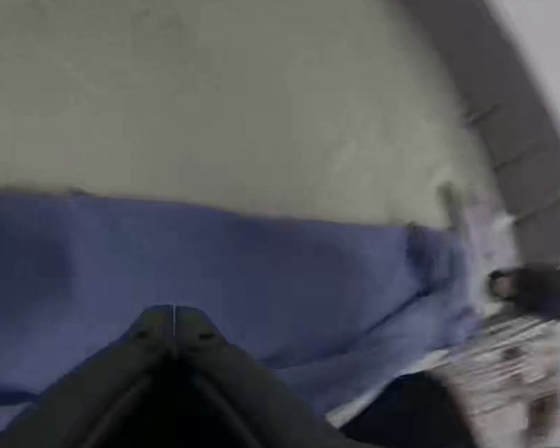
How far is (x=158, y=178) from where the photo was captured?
0.250 m

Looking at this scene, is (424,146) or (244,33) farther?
(424,146)

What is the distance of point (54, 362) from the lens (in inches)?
6.44

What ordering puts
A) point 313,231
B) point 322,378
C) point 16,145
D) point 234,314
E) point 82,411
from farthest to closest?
1. point 313,231
2. point 322,378
3. point 234,314
4. point 16,145
5. point 82,411

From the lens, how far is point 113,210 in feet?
0.701

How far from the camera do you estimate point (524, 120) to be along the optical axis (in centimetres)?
106.5

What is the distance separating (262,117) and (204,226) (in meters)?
0.152

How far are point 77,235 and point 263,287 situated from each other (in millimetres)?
143

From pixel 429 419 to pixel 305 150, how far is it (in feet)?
1.266

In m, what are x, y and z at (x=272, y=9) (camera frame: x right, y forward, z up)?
(-0.001, 0.490, 0.281)

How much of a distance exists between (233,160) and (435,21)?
125.1 centimetres

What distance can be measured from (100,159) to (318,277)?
0.208 meters

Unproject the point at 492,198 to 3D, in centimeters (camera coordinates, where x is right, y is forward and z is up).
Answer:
(62.5, 111.4, 4.6)

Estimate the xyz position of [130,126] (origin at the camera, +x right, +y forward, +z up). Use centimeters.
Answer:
(-9.5, 24.4, 6.2)

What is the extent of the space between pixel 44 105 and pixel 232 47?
228 millimetres

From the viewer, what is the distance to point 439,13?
1226mm

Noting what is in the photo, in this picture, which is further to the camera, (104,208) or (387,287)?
(387,287)

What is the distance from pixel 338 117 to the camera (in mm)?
520

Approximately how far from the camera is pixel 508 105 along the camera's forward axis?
109.6 centimetres

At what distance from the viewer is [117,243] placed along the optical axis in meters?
0.210

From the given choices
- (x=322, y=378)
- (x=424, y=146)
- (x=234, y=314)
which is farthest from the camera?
(x=424, y=146)

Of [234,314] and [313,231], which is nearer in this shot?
[234,314]

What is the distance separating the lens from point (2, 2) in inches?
7.24
